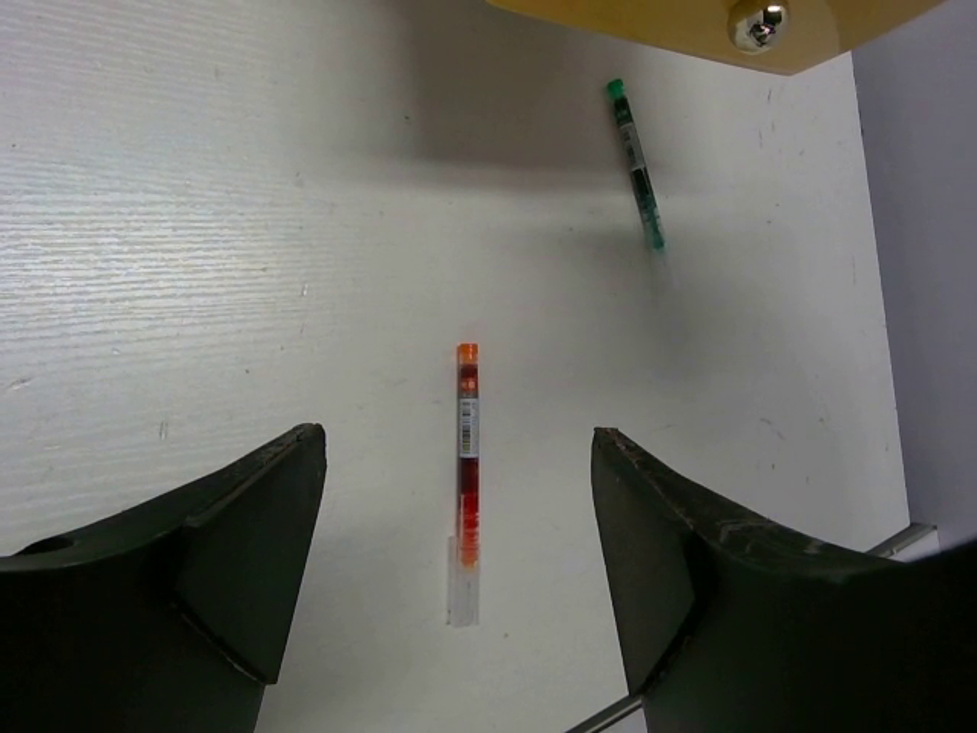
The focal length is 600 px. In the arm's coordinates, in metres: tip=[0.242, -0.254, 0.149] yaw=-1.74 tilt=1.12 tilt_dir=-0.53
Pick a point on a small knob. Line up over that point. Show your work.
Small knob: pixel (748, 34)
Spot straight below the gripper: (281, 441)
Offset right in the image ≈ 0.134 m
Offset up in the image ≈ 0.162 m
Image right, in the arm's axes = (cos(yaw), sin(yaw)) = (cos(-1.74), sin(-1.74)) = (-0.168, -0.986)
Image up, in the arm's axes = (-sin(yaw), cos(yaw)) = (0.986, -0.168)
Move = offset right * image right + offset up * image up = 0.134 * (-0.168, -0.986) + 0.162 * (0.986, -0.168) = (0.137, -0.159) m
Target = tip + move = (0.242, -0.254) + (0.137, -0.159) = (0.379, -0.413) m
Length of the move = sqrt(0.137^2 + (-0.159)^2) = 0.210 m
Lined up before moving (within 0.02 m)? 0.210 >= 0.02, so no
